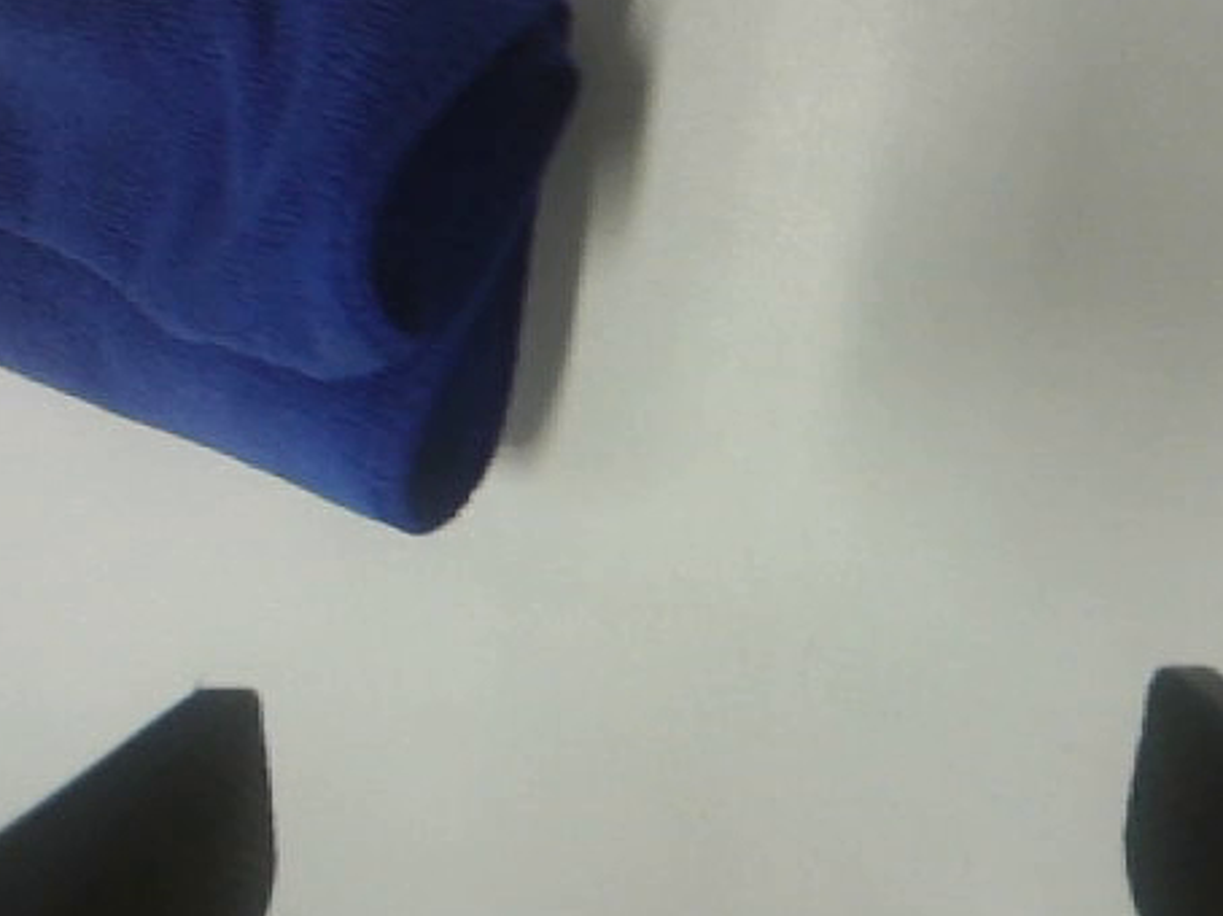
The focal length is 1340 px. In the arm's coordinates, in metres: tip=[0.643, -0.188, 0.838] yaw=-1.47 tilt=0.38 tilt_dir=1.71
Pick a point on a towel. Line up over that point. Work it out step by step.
Towel: at (195, 109)
Going straight down, the gripper lands at: (892, 451)
Gap right in the image ≈ -0.088 m
Gap up in the image ≈ 0.046 m
Image right, in the arm's axes = (cos(yaw), sin(yaw)) = (cos(-1.47), sin(-1.47)) = (0.101, -0.995)
Image up, in the arm's axes = (-sin(yaw), cos(yaw)) = (0.995, 0.101)
Move = gap right · image right + gap up · image up = -0.088 · (0.101, -0.995) + 0.046 · (0.995, 0.101) = (0.037, 0.092) m
New position = tip + move = (0.643, -0.188) + (0.037, 0.092) = (0.680, -0.096) m
Distance to move = √(0.037² + 0.092²) = 0.099 m
Lined up to begin with (within 0.02 m)? 0.099 ≥ 0.02, so no
